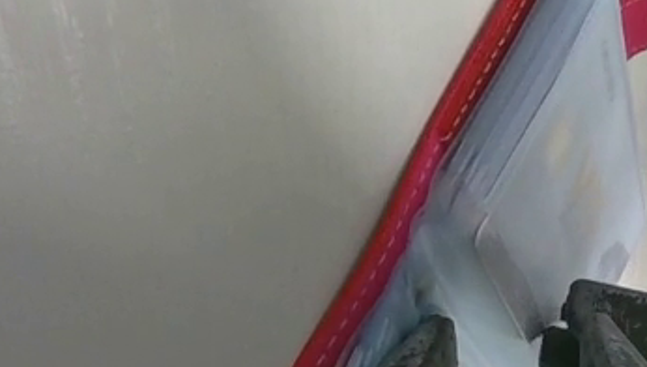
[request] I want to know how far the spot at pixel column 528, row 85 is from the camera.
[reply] 137 mm
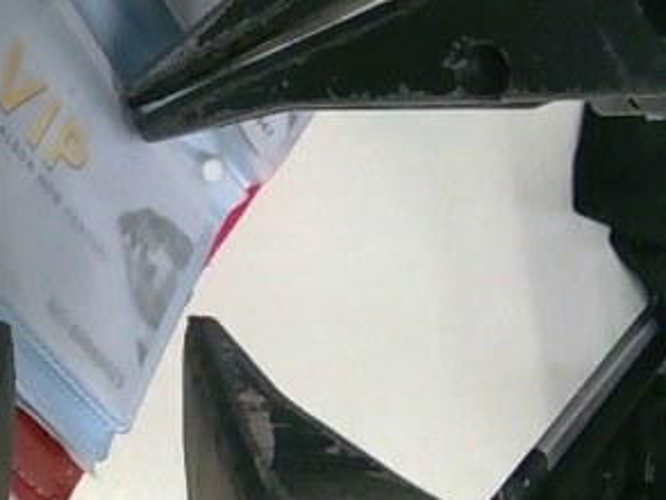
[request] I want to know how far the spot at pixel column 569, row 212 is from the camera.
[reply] 386 mm
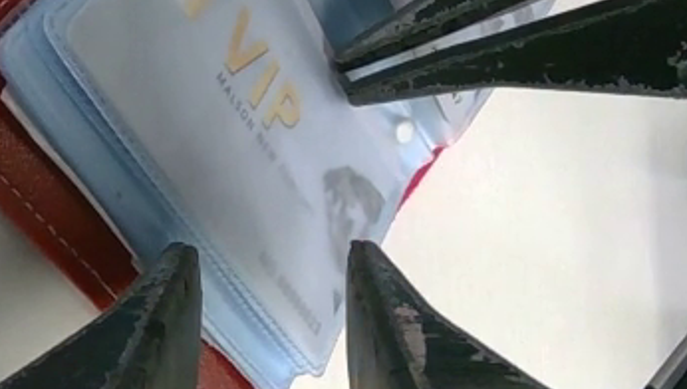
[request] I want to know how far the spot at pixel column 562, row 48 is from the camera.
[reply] 139 mm
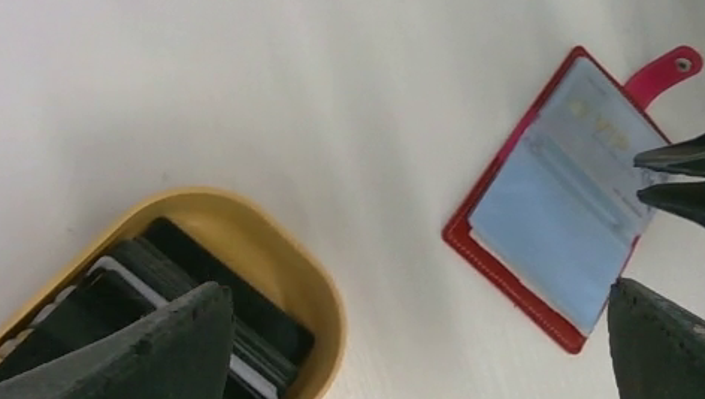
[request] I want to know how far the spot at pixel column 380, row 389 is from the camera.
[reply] 305 mm
